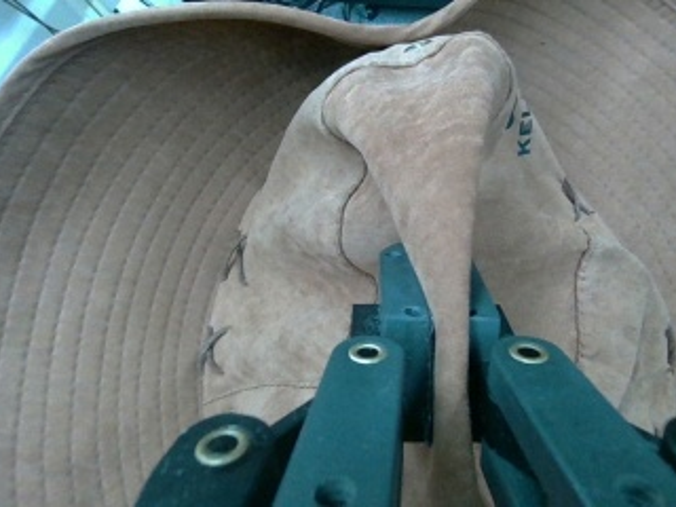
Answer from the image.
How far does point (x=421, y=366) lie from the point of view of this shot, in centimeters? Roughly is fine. 8 cm.
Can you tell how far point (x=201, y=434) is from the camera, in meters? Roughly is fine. 0.06 m.
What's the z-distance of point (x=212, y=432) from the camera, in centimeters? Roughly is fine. 6 cm.
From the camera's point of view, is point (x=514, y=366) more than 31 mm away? Yes.
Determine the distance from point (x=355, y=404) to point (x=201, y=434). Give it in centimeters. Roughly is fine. 2 cm.
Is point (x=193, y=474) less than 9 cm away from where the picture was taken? Yes.
